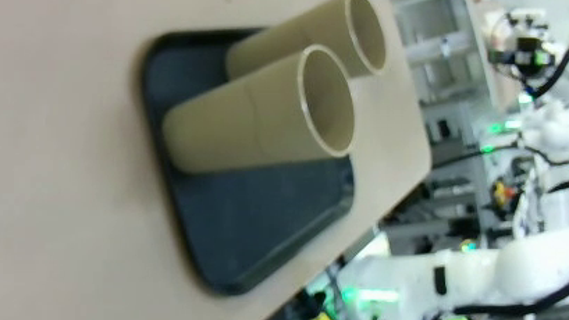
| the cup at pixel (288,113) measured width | 71 millimeters |
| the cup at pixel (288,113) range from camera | 353 millimeters |
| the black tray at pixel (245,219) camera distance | 520 millimeters |
